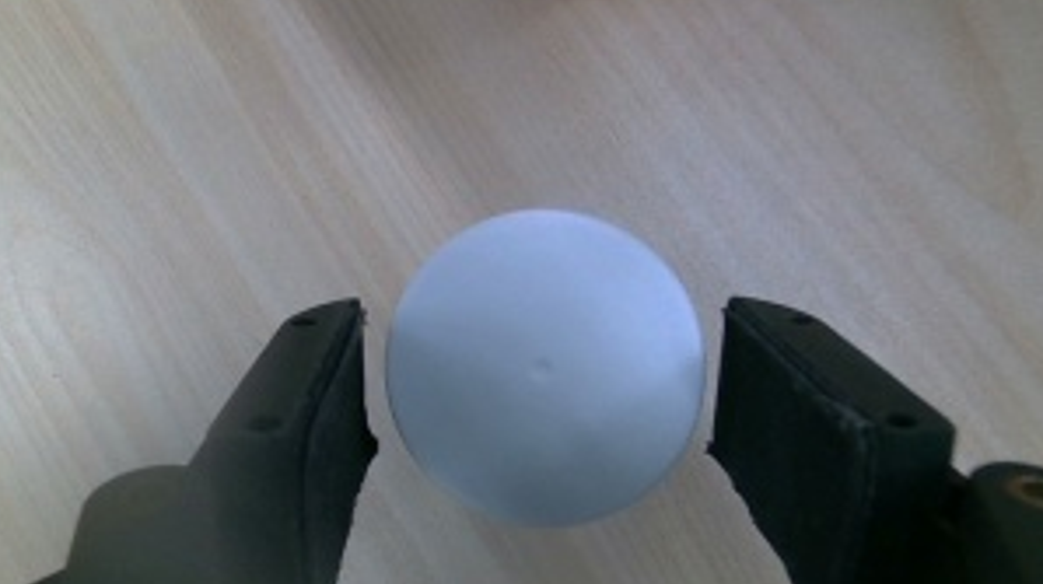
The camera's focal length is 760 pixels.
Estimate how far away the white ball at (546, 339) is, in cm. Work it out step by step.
Physical size ≈ 3.9 cm
Edges: (546, 211), (546, 522)
Apparent size = 522 - 211 = 311 px
Distance = focal length × physical size / apparent size = 760 × 3.9 / 311 = 9.5 cm
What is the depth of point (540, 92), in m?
0.15
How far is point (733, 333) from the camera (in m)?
0.10
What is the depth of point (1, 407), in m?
0.16
